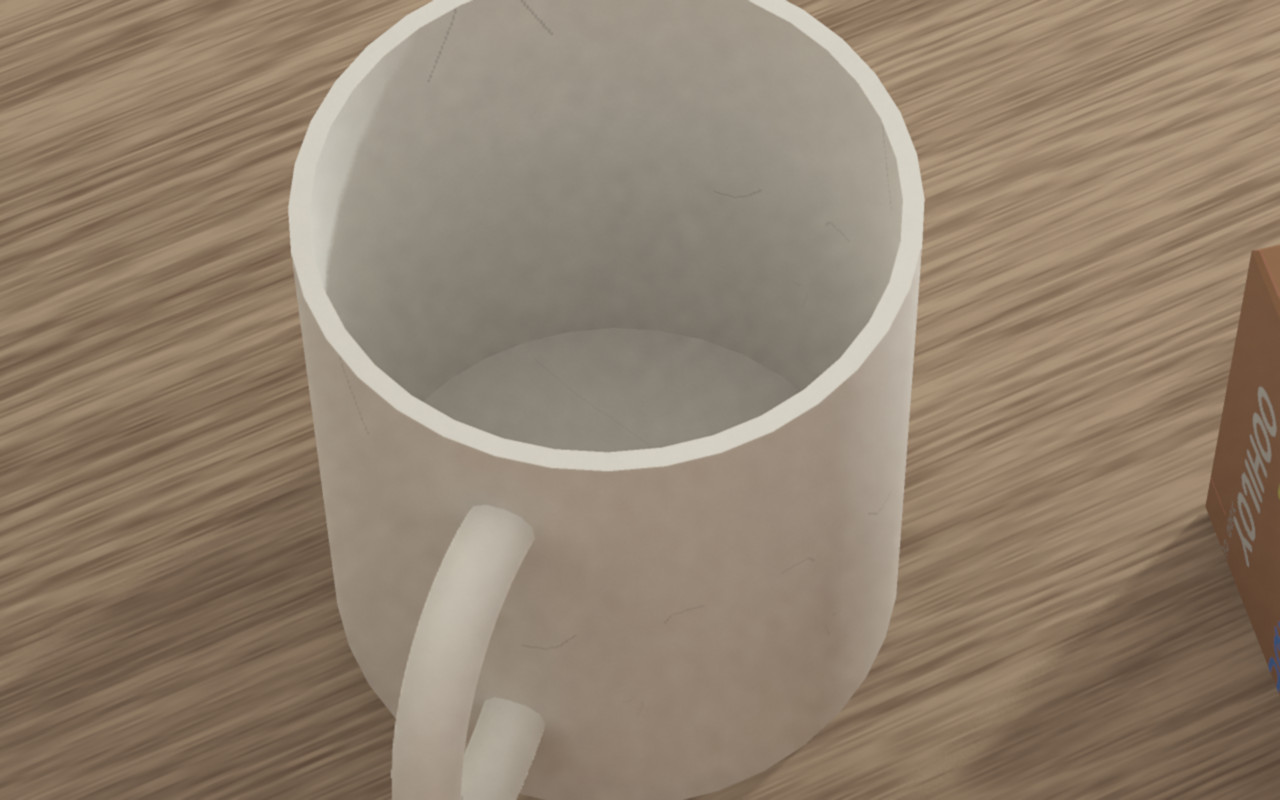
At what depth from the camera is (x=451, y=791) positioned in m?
0.60

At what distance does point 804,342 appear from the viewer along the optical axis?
0.70 m

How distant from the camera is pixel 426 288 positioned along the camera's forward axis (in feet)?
2.25

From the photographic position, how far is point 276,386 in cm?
71.6

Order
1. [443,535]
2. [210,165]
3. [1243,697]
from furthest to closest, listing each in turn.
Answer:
[210,165], [1243,697], [443,535]

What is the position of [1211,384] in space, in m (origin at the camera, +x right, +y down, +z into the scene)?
(0.093, -0.003, 0.714)

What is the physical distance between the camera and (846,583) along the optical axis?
0.65m

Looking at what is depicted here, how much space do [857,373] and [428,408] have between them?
5.9 cm

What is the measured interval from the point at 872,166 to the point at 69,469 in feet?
0.49

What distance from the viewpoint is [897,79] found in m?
0.75

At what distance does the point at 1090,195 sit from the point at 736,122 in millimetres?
95

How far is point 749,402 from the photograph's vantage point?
708 millimetres

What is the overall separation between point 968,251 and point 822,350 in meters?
0.05

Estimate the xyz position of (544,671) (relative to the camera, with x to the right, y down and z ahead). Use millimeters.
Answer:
(-14, 40, 640)

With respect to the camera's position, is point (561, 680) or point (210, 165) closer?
point (561, 680)

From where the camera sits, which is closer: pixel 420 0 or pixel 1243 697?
pixel 1243 697

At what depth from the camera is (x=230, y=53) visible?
29.68 inches

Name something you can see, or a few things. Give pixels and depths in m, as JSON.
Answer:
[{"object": "mug", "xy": [608, 315], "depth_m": 0.713}]
